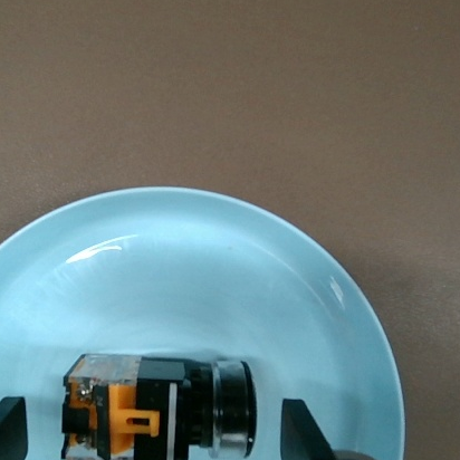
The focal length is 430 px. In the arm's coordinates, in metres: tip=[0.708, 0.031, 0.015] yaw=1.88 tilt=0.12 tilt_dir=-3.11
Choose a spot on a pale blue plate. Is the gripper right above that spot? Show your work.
Pale blue plate: at (169, 271)
Where the gripper would land: (153, 422)
Offset right in the picture ~ 0.007 m
Offset up in the picture ~ 0.058 m
Picture right, in the arm's axes = (cos(yaw), sin(yaw)) = (cos(1.88), sin(1.88)) = (-0.304, 0.953)
Picture up, in the arm's axes = (-sin(yaw), cos(yaw)) = (-0.953, -0.304)
Move = offset right * picture right + offset up * picture up = 0.007 * (-0.304, 0.953) + 0.058 * (-0.953, -0.304) = (-0.057, -0.011) m
Target = tip + move = (0.708, 0.031) + (-0.057, -0.011) = (0.651, 0.020) m
Distance to move = sqrt((-0.057)**2 + (-0.011)**2) = 0.058 m
Lined up (within 0.02 m)? 0.058 >= 0.02, so no
